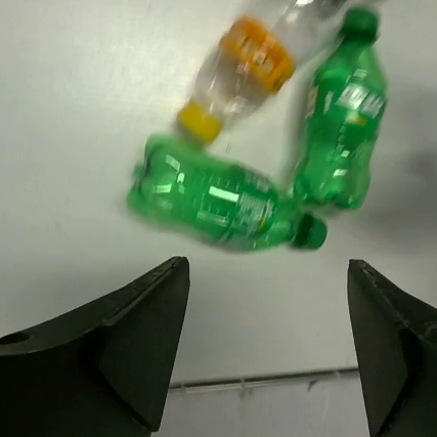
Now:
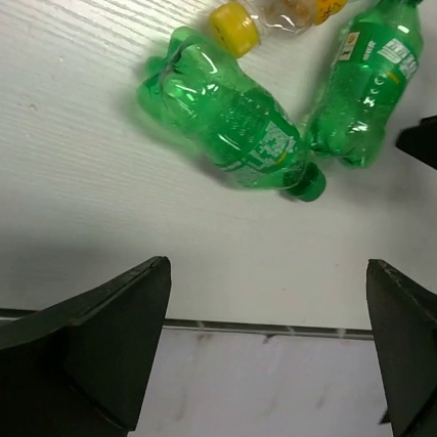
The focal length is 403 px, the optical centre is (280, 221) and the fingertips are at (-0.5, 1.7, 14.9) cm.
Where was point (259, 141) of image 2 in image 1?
[237, 213]
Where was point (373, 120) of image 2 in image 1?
[352, 162]
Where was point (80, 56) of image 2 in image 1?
[84, 179]
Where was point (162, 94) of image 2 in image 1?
[141, 196]
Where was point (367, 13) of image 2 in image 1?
[326, 65]
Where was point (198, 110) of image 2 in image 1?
[173, 201]
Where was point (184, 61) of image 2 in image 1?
[154, 165]
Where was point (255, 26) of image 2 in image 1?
[218, 112]
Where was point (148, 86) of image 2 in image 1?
[133, 190]
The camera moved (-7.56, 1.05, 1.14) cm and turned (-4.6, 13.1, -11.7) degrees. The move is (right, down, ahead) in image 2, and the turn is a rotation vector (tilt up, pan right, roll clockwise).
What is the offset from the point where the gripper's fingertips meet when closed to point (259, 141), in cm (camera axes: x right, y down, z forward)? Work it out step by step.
In image 1: (237, 213)
Lens distortion: small
With the camera's turn undone = (237, 213) rotated by (4.6, -13.1, 11.7) degrees = (146, 160)
Parallax in x = 146 - 259 = -113 px
Pixels from centre = 146 - 280 = -134 px
Depth = (focal length * move right - pixels from centre * move ahead) / parallax = (403 * (-7.56) - (-134) * 1.14) / (-113) = (-3046.68 - (-152.76)) / (-113) = -2893.92 / (-113) = 25.6 cm
Right of the camera = (x - centre x) * depth / focal length = (259 - 280) * 25.6 / 403 = -1.3 cm
Down from the camera = (y - centre y) * depth / focal length = (141 - 221) * 25.6 / 403 = -5.1 cm
Offset = (right, down, depth) - fingertips = (-1.3, -5.1, 25.6) - (-0.5, 1.7, 14.9) = (-0.8, -6.8, 10.7) cm
Would closing now pinch that exact spot? no
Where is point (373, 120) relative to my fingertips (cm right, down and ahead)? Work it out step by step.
In image 1: (352, 162)
Lens distortion: small
With the camera's turn undone = (352, 162) rotated by (4.6, -13.1, 11.7) degrees = (274, 136)
Parallax in x = 274 - 373 = -99 px
Pixels from centre = 274 - 280 = -6 px
Depth = (focal length * move right - pixels from centre * move ahead) / parallax = (403 * (-7.56) - (-6) * 1.14) / (-99) = (-3046.68 - (-6.84)) / (-99) = -3039.84 / (-99) = 30.7 cm
Right of the camera = (x - centre x) * depth / focal length = (373 - 280) * 30.7 / 403 = 7.1 cm
Down from the camera = (y - centre y) * depth / focal length = (120 - 221) * 30.7 / 403 = -7.7 cm
Offset = (right, down, depth) - fingertips = (7.1, -7.7, 30.7) - (-0.5, 1.7, 14.9) = (7.6, -9.4, 15.8) cm
Would closing now pinch that exact spot? no
